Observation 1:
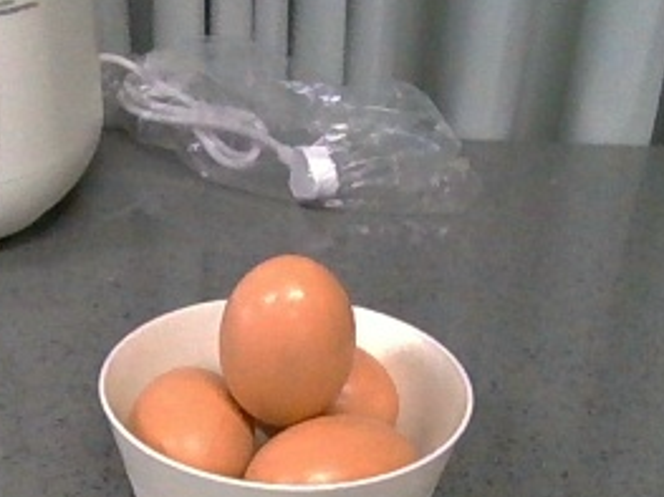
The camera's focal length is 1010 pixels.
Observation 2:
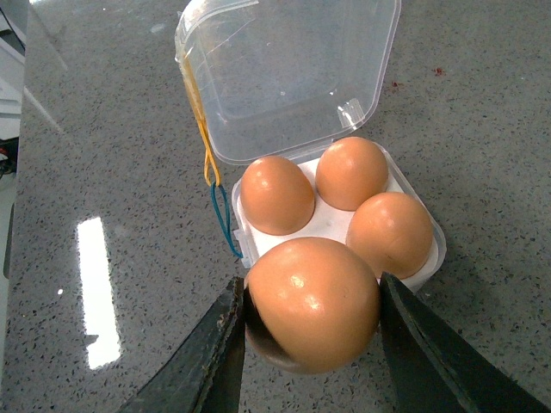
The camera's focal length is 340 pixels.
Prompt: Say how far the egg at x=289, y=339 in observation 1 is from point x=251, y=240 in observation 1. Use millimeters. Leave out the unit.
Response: 261

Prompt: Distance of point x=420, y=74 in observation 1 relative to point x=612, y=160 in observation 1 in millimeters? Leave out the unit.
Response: 147

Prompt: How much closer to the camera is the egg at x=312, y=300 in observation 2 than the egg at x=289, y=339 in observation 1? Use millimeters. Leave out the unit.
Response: 211

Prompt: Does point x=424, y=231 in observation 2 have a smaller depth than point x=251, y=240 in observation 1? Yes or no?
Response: Yes.

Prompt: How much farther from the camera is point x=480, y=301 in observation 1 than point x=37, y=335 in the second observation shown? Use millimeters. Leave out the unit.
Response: 292

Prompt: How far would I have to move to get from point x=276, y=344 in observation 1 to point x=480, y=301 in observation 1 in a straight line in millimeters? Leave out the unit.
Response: 222

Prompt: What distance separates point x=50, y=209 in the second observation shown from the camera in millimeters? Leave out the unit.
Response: 268

